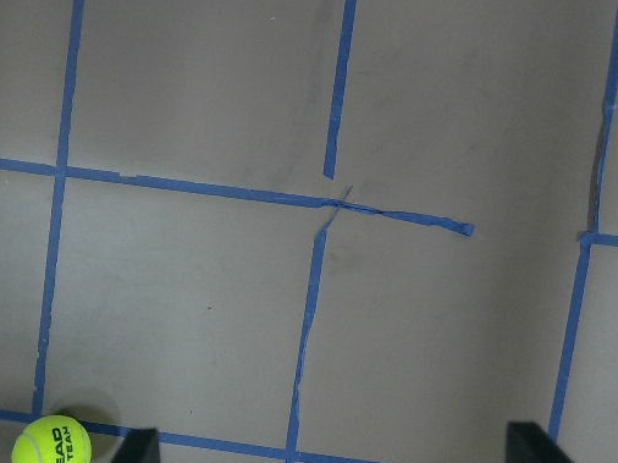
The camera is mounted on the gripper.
<question>What distance separates the spot at (522, 430) from the camera (millimetres)? Roughly is fine. Format: JSON</question>
<answer>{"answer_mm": 141}</answer>
<question>I'd like the distance from the camera to the spot at (257, 268). I need it in millimetres. Roughly is fine. Format: JSON</question>
<answer>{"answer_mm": 520}</answer>
<question>From where this photo was taken, how far away is the spot at (101, 309) (millimetres)? Roughly is fine. Format: JSON</question>
<answer>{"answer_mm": 522}</answer>
<question>Quick one: depth of the spot at (9, 84) (millimetres)? Roughly is fine. Format: JSON</question>
<answer>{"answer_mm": 506}</answer>
<question>How far back from the lens is the spot at (410, 75) (millimetres)? Roughly is fine. Format: JSON</question>
<answer>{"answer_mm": 508}</answer>
<question>How far is the spot at (534, 106) from me, looking through this camera (millimetres)? Roughly is fine. Format: JSON</question>
<answer>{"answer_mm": 511}</answer>
<question>What is the direct line distance between the spot at (9, 84) and the spot at (522, 430) (millimetres)? Roughly is fine. Format: JSON</question>
<answer>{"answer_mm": 522}</answer>
<question>distance the spot at (557, 114) and the spot at (410, 75)
I need it in millimetres. Roughly is fine. Format: JSON</question>
<answer>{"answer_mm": 134}</answer>
